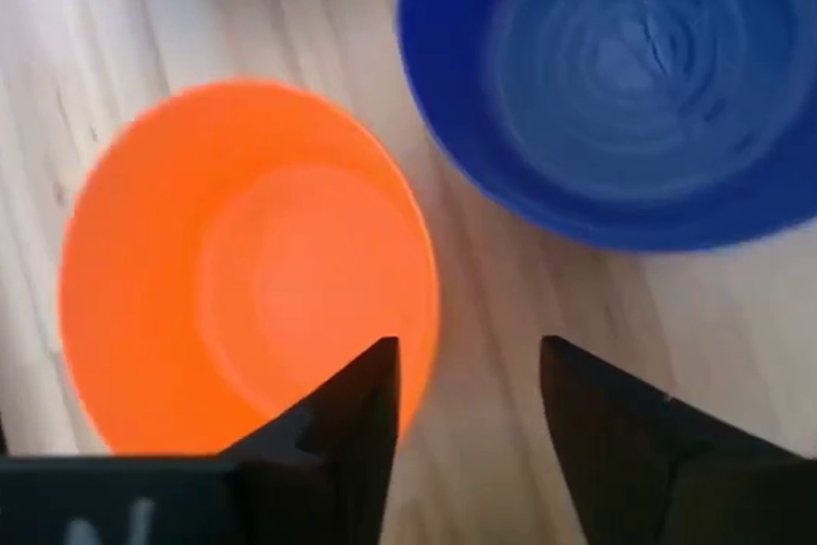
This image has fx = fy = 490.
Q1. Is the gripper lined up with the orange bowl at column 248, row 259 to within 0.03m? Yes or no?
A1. no

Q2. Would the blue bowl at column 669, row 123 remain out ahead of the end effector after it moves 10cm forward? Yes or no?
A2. no

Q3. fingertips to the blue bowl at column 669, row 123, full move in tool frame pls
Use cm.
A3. 5.9cm to the right / 4.9cm up / 5.1cm forward

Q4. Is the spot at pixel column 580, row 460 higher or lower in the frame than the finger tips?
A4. lower

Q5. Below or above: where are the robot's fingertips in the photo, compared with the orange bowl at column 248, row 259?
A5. below

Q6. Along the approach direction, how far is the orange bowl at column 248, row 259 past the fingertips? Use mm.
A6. 71mm

